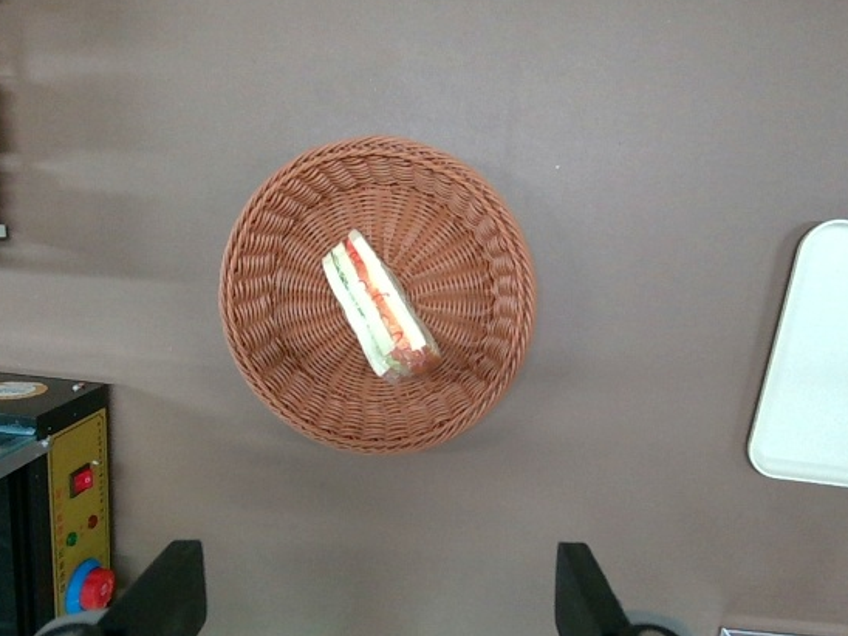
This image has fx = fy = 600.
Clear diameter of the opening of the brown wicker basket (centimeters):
28 cm
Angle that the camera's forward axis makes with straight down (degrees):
9°
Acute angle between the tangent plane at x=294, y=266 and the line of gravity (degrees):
82°
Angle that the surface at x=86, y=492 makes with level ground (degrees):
89°
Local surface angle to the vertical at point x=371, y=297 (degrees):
50°
